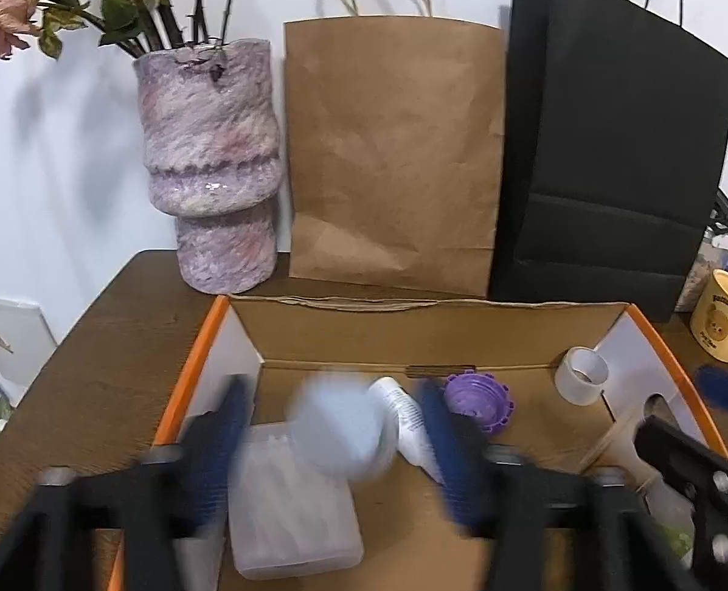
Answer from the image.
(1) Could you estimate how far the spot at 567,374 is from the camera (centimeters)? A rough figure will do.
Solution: 26 centimeters
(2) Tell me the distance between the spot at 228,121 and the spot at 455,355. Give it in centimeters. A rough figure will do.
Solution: 25 centimeters
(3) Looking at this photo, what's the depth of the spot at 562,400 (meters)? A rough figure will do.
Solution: 0.26 meters
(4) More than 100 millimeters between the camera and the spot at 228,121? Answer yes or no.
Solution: Yes
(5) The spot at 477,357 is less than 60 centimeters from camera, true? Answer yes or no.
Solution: Yes
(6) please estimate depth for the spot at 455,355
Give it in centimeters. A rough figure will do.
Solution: 28 centimeters
